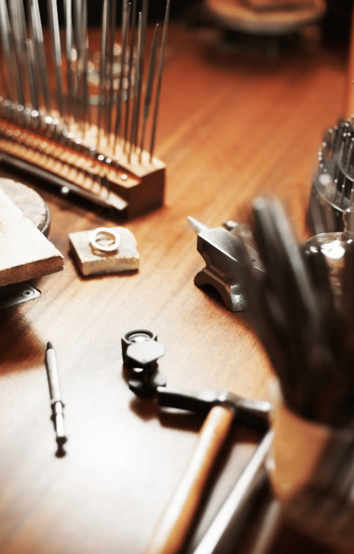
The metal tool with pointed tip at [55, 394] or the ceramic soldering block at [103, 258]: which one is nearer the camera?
The metal tool with pointed tip
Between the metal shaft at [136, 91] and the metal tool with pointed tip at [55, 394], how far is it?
11.2 inches
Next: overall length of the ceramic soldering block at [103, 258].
1.9 inches
